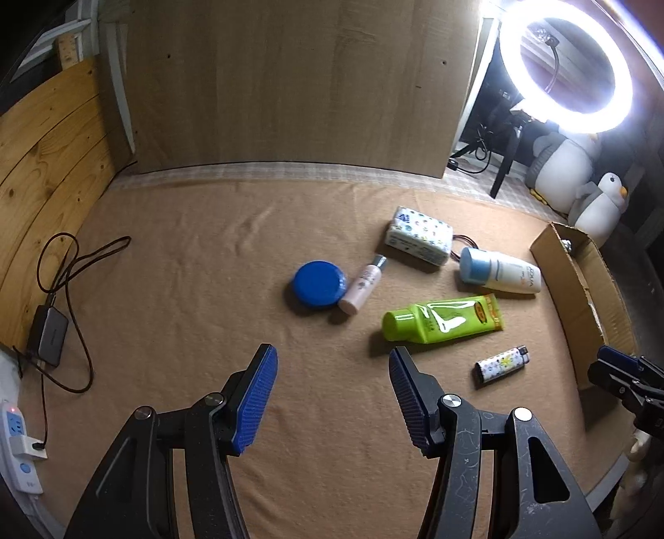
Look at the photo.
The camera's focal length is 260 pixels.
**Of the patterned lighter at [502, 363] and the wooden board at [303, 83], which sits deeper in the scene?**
The wooden board.

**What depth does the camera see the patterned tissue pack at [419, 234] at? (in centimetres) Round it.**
About 28 cm.

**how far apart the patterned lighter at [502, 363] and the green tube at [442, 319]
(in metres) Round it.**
About 0.09 m.

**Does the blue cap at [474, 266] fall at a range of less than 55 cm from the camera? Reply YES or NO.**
YES.

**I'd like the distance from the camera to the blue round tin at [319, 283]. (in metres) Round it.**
About 0.25 m.

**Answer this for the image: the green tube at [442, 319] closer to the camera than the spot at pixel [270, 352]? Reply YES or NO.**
NO.

